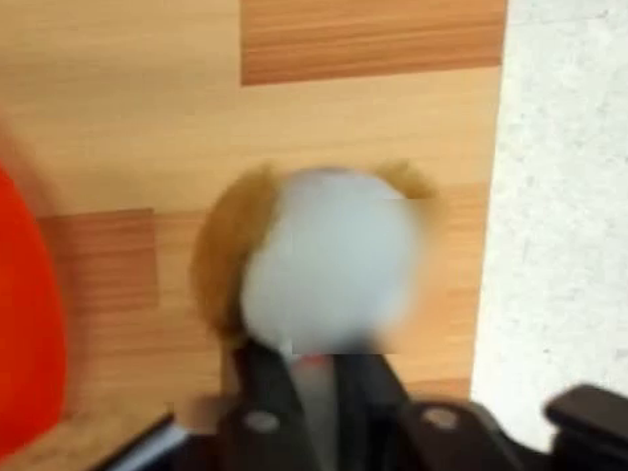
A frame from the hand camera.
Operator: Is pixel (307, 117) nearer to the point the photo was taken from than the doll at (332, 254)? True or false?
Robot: False
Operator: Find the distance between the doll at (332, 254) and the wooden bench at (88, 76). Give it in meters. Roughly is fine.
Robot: ~0.11m
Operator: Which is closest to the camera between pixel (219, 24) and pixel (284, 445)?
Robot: Pixel (284, 445) is nearer.
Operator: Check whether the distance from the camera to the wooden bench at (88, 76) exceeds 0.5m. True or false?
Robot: False
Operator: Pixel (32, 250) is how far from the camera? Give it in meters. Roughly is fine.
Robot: About 0.24m from the camera.
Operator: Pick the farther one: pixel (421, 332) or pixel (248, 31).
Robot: My answer is pixel (421, 332).
